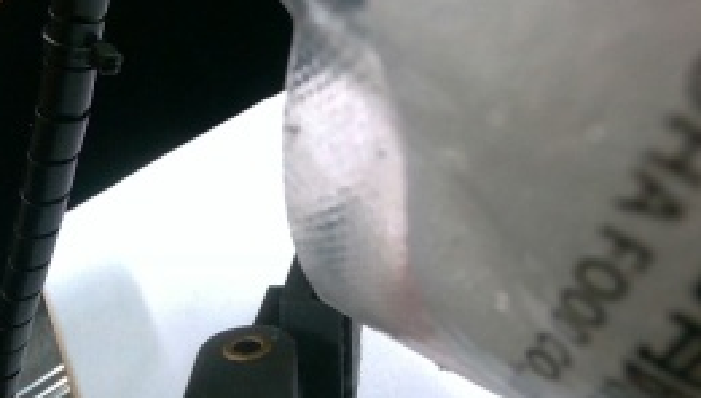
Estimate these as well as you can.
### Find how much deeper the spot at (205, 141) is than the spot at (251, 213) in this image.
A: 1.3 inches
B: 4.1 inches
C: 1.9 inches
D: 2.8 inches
D

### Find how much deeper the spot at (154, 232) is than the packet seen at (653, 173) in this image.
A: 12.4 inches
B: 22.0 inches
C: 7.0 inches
A

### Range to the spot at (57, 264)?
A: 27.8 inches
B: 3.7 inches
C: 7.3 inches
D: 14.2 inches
D

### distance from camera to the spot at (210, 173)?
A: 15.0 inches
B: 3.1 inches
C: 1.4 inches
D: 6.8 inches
A

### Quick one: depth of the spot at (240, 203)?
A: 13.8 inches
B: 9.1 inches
A

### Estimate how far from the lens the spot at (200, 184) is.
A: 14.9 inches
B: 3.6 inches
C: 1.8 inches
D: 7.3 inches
A

